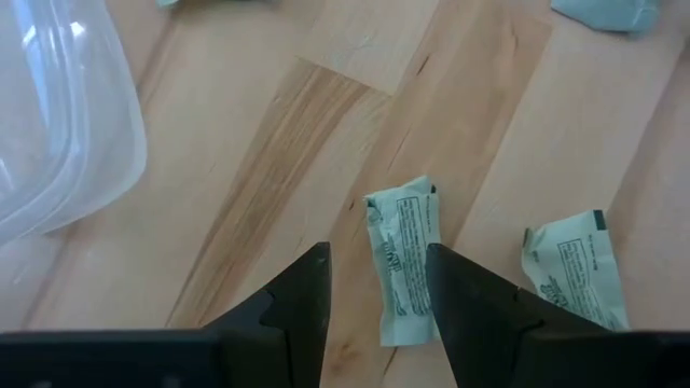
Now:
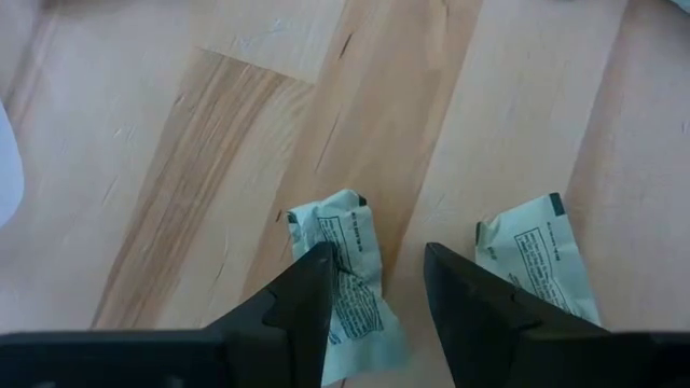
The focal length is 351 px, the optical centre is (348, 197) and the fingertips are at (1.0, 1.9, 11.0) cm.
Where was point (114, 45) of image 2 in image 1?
[227, 50]
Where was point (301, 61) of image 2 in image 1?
[383, 75]
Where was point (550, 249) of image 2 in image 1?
[589, 259]
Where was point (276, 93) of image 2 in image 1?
[359, 100]
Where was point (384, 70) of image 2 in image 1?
[455, 88]
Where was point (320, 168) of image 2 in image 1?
[392, 169]
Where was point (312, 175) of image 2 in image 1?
[384, 173]
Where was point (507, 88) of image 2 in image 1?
[564, 115]
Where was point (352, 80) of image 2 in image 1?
[426, 94]
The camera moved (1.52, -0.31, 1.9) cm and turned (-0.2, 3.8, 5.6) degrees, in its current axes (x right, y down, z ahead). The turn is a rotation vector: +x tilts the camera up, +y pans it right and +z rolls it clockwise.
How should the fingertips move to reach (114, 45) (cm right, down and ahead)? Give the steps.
Same point in image 1: (227, 50)
Lens distortion: small
Corrected for the turn = (227, 50) rotated by (0.2, -3.8, -5.6) degrees = (186, 59)
Parallax in x = 186 - 114 = 72 px
Pixels from centre = 186 - 348 = -162 px
Depth = (focal length · move right - pixels from centre · move ahead) / parallax = (351 · 1.52 - (-162) · 1.9) / 72 = (533.52 - (-307.8)) / 72 = 841.32 / 72 = 11.7 cm
Right of the camera = (x - centre x) · depth / focal length = (114 - 348) · 11.7 / 351 = -7.8 cm
Down from the camera = (y - centre y) · depth / focal length = (45 - 197) · 11.7 / 351 = -5.1 cm
Offset = (right, down, depth) - fingertips = (-7.8, -5.1, 11.7) - (1.0, 1.9, 11.0) = (-8.8, -7.0, 0.7) cm
Between the fingers? no
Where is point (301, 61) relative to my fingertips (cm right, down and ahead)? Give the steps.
Same point in image 1: (383, 75)
Lens distortion: small
Corrected for the turn = (383, 75) rotated by (0.2, -3.8, -5.6) degrees = (348, 72)
Parallax in x = 348 - 301 = 47 px
Pixels from centre = 348 - 348 = 0 px
Depth = (focal length · move right - pixels from centre · move ahead) / parallax = (351 · 1.52 - 0 · 1.9) / 47 = (533.52 - 0) / 47 = 533.52 / 47 = 11.4 cm
Right of the camera = (x - centre x) · depth / focal length = (301 - 348) · 11.4 / 351 = -1.5 cm
Down from the camera = (y - centre y) · depth / focal length = (61 - 197) · 11.4 / 351 = -4.4 cm
Offset = (right, down, depth) - fingertips = (-1.5, -4.4, 11.4) - (1.0, 1.9, 11.0) = (-2.5, -6.3, 0.4) cm
Between the fingers? no
